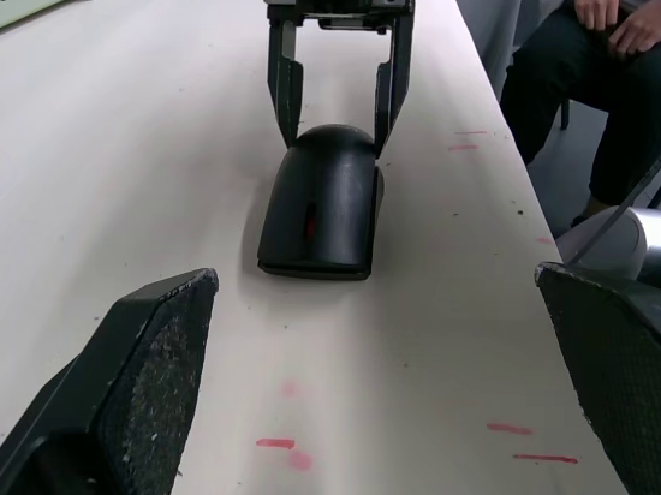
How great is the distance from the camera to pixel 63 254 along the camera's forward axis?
0.274m

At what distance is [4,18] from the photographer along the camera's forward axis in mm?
579

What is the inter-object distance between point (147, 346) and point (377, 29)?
23.7cm

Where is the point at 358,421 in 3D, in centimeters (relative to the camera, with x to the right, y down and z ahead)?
(1.1, 6.8, 18.6)

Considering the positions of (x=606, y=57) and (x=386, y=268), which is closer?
(x=386, y=268)

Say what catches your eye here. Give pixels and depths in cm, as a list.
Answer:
- seated person (621, 31): 90.0 cm

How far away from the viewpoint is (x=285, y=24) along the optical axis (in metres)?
0.254

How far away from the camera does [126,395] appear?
61 mm

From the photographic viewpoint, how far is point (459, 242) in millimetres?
253

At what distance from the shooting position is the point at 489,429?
0.179 meters

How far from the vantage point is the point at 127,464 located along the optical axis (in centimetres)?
6.1

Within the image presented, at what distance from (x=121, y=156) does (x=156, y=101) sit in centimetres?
8.8

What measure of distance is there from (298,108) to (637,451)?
0.250 meters

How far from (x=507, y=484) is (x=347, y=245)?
0.119 metres

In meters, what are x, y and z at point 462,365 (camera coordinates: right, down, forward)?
(0.055, 0.050, 0.199)

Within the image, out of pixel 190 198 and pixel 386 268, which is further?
pixel 190 198

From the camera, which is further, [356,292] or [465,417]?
[356,292]

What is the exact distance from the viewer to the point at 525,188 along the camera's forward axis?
28.1 centimetres
